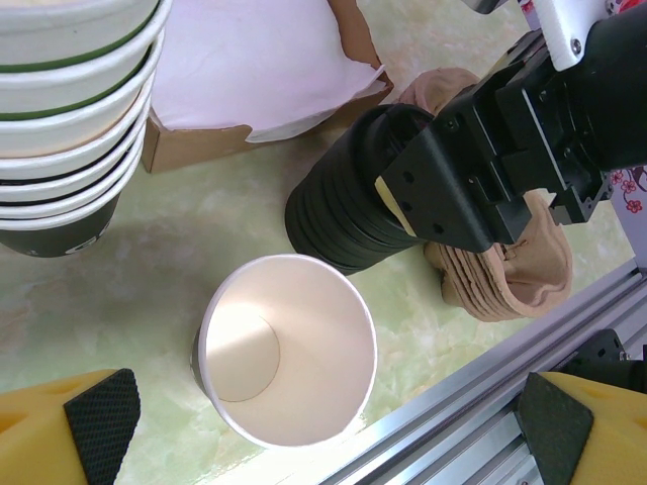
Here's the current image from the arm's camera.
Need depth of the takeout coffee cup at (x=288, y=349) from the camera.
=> 0.277 m
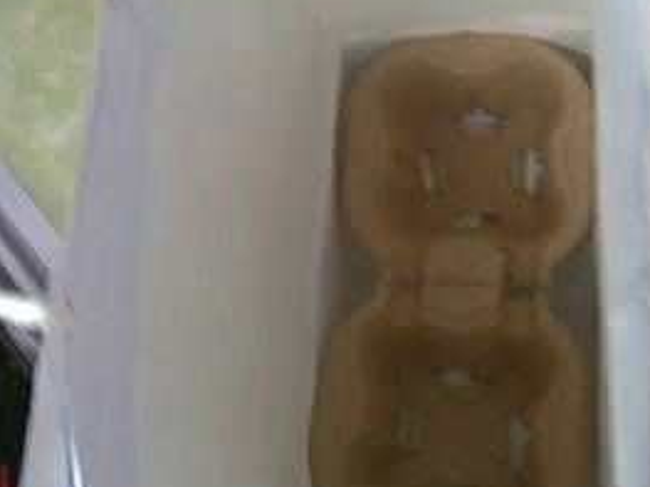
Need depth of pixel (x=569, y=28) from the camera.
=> 0.389 m
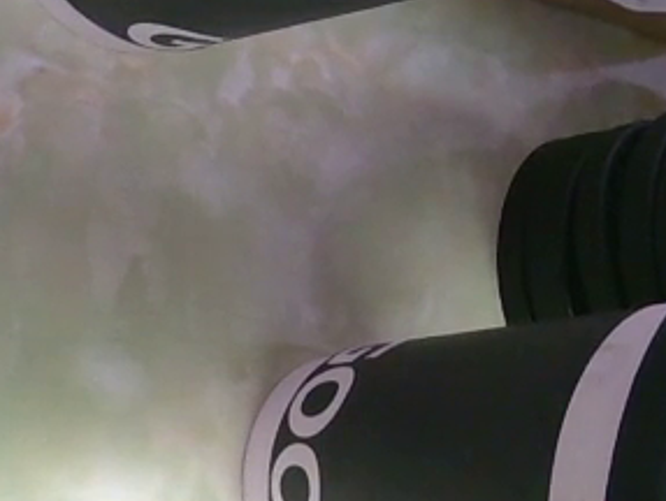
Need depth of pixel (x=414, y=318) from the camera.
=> 0.266 m
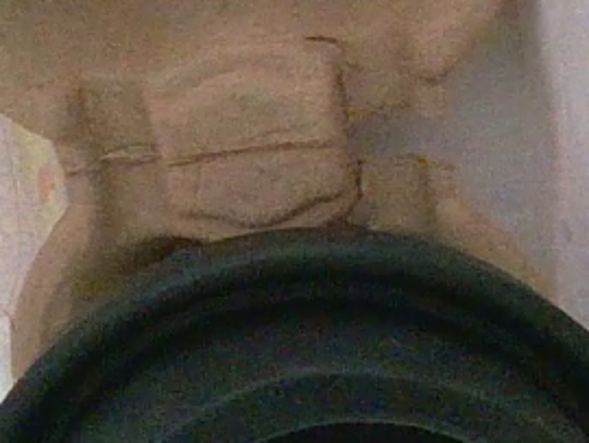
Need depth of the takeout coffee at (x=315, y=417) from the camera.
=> 0.070 m
